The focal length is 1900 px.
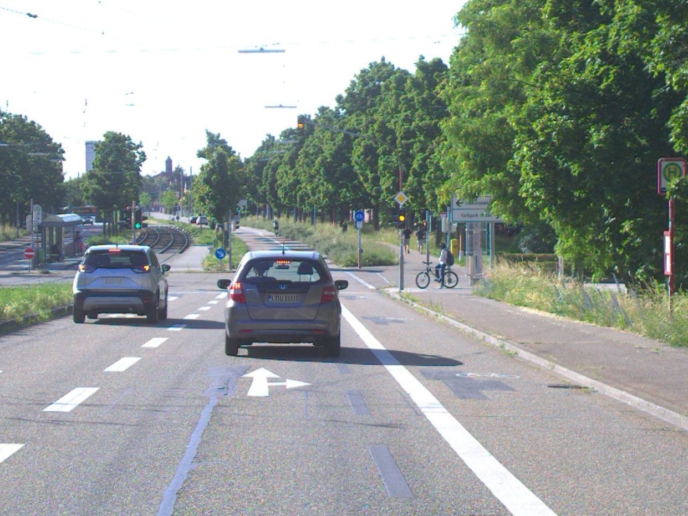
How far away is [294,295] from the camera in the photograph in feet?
86.4

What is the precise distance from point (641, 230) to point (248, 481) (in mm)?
29142

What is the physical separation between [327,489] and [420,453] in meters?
2.33

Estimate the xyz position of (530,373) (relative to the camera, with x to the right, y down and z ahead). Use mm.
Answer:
(2323, 1432, 23652)

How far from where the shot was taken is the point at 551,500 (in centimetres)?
1152

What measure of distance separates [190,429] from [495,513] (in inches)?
204

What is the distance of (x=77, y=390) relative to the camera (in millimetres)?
19469

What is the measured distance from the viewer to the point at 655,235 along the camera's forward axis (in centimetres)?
3708

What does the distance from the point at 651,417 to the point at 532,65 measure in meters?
26.0

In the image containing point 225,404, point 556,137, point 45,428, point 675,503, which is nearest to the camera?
point 675,503

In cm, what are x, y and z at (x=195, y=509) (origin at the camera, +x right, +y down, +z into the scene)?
(-84, 142, 1081)

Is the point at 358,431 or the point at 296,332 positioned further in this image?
the point at 296,332

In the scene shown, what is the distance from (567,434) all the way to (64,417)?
4410 millimetres

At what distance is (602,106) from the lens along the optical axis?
37.8 metres

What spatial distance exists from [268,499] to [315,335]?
15078 millimetres

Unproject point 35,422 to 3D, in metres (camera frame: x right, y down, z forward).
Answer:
(-2.62, 1.39, 16.11)

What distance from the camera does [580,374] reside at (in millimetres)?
23813

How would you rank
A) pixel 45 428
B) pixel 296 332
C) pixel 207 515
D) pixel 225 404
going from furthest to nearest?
pixel 296 332 → pixel 225 404 → pixel 45 428 → pixel 207 515

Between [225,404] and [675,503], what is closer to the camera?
[675,503]

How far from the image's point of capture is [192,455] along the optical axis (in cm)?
1374

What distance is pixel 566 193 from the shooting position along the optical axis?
3945 centimetres

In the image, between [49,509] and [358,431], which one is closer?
[49,509]

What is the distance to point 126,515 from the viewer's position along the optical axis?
10.6 metres
